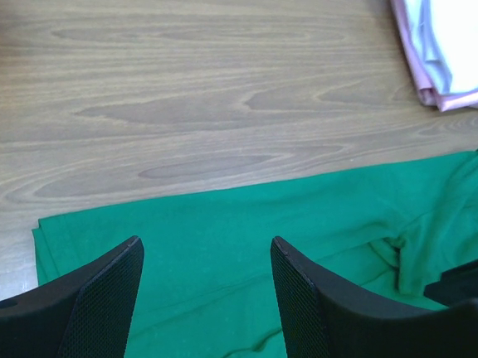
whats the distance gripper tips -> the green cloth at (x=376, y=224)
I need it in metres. 0.312m
